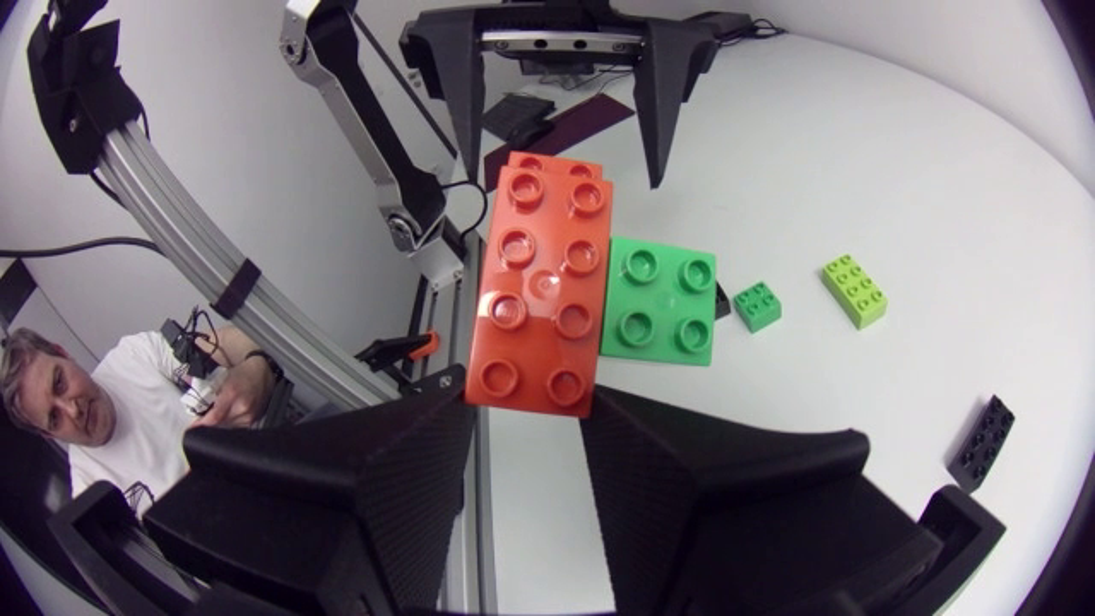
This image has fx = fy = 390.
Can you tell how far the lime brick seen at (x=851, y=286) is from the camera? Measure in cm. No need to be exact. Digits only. 23
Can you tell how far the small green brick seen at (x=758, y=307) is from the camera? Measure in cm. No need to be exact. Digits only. 28
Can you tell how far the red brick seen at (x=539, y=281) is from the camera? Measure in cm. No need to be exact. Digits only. 10
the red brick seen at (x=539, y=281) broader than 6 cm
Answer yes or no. no
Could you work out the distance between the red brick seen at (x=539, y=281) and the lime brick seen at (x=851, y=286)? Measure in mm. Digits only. 287
